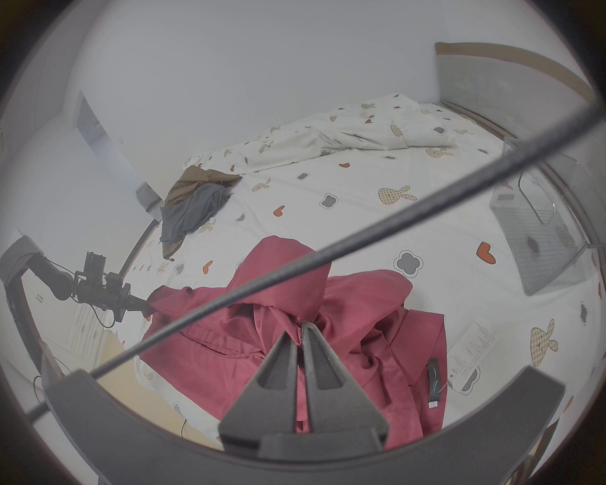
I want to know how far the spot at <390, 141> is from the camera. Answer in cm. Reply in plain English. The spot at <390, 141> lies at roughly 42.7 centimeters from the camera.
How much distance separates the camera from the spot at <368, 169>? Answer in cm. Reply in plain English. The estimated depth of the spot at <368, 169> from the camera is 42.2 centimeters.
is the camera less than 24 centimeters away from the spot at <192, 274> no
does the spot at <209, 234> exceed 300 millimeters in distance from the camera yes
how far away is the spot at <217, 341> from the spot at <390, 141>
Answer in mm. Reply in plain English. The distance from the spot at <390, 141> to the spot at <217, 341> is 693 millimeters.
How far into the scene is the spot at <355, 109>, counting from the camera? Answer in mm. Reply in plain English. Relative to the camera, the spot at <355, 109> sits at a depth of 722 millimeters.
